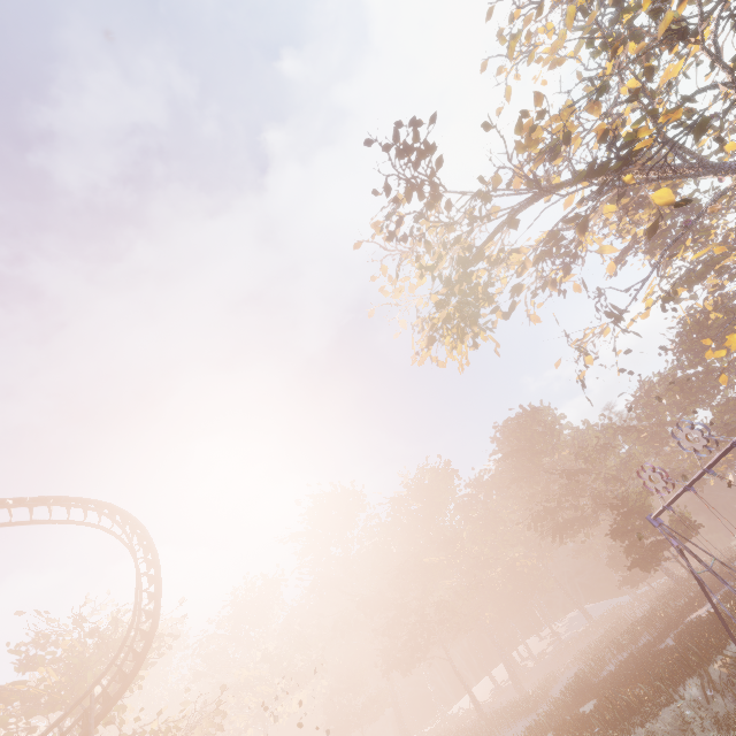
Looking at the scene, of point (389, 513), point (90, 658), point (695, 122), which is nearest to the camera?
point (695, 122)

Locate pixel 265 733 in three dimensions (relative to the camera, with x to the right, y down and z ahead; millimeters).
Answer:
(-13250, 47005, 47375)

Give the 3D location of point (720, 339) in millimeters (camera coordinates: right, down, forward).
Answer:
(34421, -2751, 35938)

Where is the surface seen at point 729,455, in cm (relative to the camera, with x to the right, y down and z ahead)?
(4189, 1019, 4262)

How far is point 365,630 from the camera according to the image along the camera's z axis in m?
59.5

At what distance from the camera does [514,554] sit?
64.6m

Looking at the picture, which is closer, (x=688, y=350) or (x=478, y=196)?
(x=478, y=196)

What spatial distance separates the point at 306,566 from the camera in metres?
69.9

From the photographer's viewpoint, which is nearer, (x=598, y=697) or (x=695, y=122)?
(x=695, y=122)

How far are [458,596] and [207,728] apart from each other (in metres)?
39.1

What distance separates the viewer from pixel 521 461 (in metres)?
52.1

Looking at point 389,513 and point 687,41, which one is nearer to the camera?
point 687,41

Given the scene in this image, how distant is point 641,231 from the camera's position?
136 ft

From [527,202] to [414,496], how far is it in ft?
188

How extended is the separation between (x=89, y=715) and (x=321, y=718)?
80382 mm

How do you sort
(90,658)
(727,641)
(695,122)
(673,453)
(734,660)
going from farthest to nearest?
(673,453), (90,658), (727,641), (734,660), (695,122)

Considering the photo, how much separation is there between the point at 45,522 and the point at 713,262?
5262 centimetres

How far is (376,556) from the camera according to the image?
2477 inches

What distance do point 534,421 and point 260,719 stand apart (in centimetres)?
5328

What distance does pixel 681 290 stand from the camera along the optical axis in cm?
2309

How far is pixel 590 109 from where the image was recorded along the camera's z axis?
1820cm

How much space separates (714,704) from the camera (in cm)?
1520

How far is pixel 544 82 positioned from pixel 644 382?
4529cm
